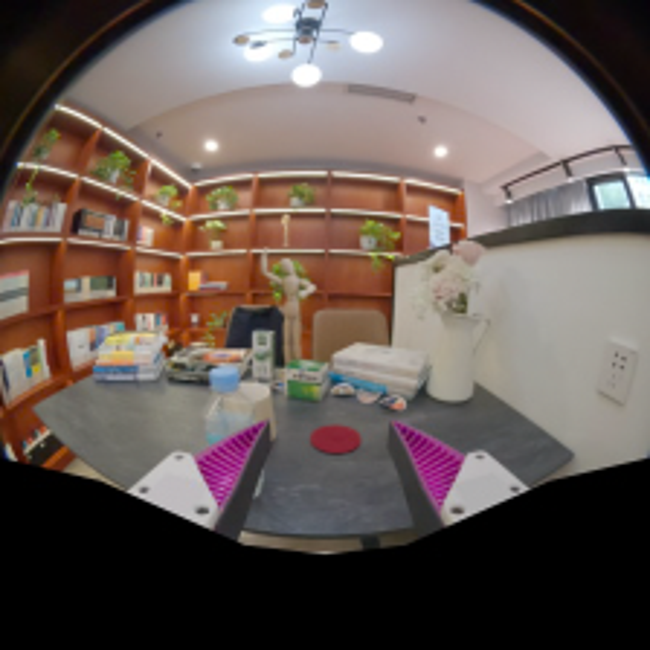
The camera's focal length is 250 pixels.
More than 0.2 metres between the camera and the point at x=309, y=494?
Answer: yes
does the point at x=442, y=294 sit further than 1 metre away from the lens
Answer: no
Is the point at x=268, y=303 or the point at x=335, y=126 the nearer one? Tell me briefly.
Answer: Pretty sure it's the point at x=335, y=126.
